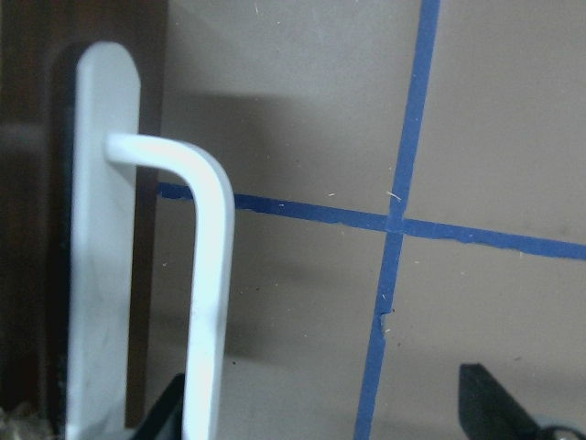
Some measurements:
### wrist cam: the white handle @ (108,148) above or below the jaws' center line, how far
Give it in metres.
Around 0.083 meters up, I think.

### Where does the white handle @ (108,148) sit, left or right, with respect to the gripper?
The answer is left.

### Tell me the distance from the viewpoint to the white handle @ (108,148). Give it in metres.
0.128 meters, roughly.

